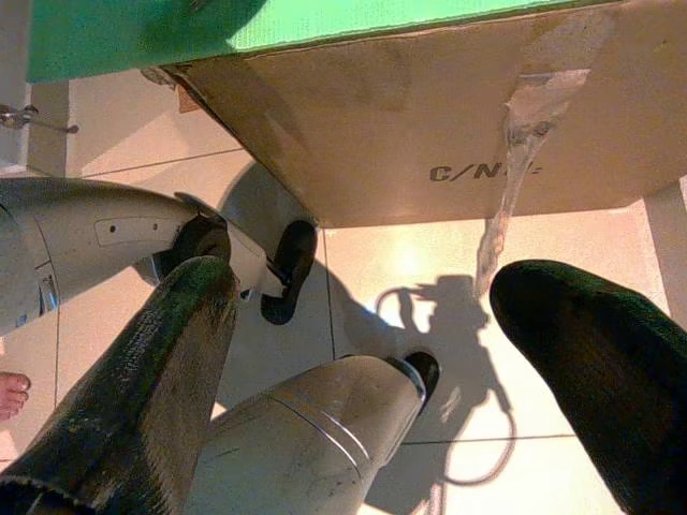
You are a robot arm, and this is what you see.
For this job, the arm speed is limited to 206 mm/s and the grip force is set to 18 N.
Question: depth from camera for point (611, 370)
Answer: 0.069m

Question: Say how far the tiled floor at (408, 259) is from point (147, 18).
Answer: 0.519m

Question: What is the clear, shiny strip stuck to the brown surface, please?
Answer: Clear packing tape

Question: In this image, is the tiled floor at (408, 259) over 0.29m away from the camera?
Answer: yes

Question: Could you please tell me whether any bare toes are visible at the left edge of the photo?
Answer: Yes, some bare toes are visible at the left edge.

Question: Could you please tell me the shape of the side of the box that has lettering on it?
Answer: The side with lettering is roughly rectangular.

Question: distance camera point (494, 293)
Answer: 0.102m

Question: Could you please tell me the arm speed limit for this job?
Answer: 206 mm/s

